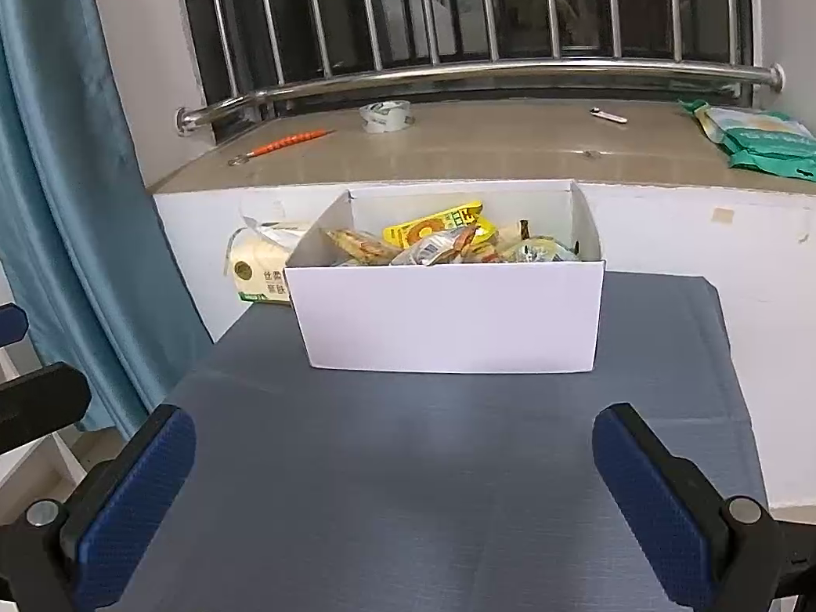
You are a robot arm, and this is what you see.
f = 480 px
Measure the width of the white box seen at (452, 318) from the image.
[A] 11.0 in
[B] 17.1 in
[A] 11.0 in

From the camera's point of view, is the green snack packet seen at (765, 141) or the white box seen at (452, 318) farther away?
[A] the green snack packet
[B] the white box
[A] the green snack packet

